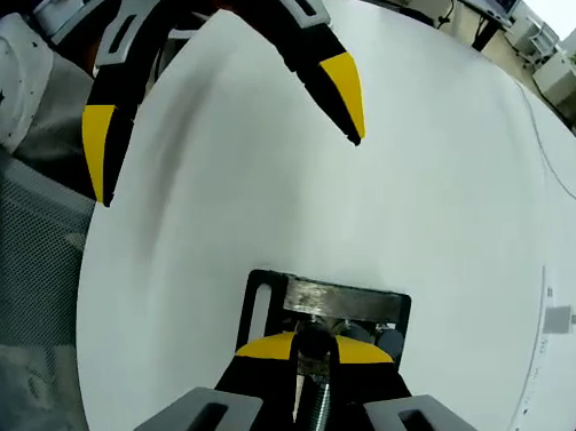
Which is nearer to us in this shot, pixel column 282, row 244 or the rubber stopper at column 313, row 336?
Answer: Should be the rubber stopper at column 313, row 336.
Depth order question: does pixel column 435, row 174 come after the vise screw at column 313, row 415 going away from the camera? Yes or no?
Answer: yes
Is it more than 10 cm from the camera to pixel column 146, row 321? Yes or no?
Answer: yes
